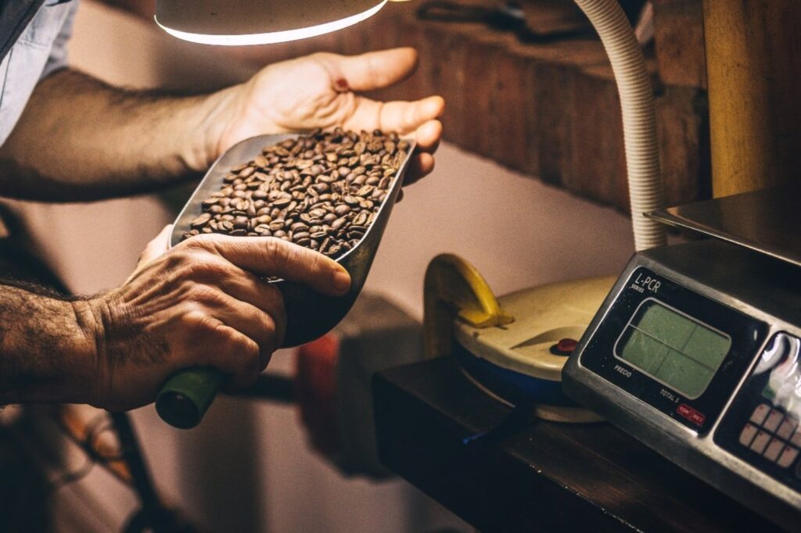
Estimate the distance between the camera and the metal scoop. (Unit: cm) 91.7
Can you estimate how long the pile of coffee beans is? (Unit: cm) 18.0
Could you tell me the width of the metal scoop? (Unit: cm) 13.0
